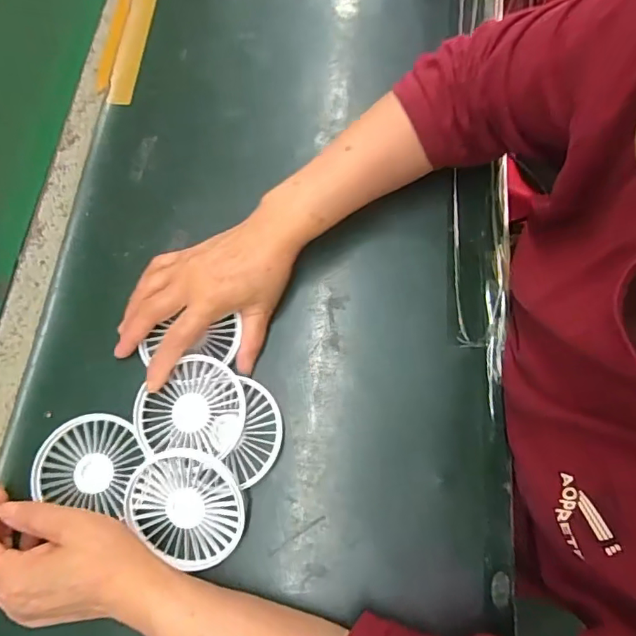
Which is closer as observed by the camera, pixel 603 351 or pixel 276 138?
pixel 603 351

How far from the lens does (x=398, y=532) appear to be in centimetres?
37.0

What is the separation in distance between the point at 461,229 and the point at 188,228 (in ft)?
0.823

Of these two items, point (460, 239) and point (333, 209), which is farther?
point (460, 239)

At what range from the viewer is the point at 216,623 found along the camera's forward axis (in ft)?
1.011

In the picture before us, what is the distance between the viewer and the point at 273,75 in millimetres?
509

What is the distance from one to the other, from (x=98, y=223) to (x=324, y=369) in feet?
0.807

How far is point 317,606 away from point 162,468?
0.150 m

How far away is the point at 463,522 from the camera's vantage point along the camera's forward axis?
0.369 metres

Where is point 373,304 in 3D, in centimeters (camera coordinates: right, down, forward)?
(4.8, -1.1, 43.3)

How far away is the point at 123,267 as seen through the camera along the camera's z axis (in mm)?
450

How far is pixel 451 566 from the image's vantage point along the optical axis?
356 millimetres

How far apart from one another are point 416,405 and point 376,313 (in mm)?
85

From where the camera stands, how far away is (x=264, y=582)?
36.2 centimetres

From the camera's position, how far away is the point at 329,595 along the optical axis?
1.167ft

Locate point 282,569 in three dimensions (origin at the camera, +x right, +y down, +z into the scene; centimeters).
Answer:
(-2.6, 18.5, 36.5)

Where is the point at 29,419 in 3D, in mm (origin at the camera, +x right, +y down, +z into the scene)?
(-234, 82, 403)

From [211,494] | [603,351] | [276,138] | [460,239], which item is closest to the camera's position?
[603,351]

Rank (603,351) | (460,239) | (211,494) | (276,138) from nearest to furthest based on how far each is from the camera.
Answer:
(603,351), (211,494), (460,239), (276,138)

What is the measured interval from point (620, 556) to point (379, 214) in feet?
1.014

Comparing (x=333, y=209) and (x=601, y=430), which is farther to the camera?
(x=333, y=209)

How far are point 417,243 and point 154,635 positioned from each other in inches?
14.06

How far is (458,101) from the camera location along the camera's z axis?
0.382 meters
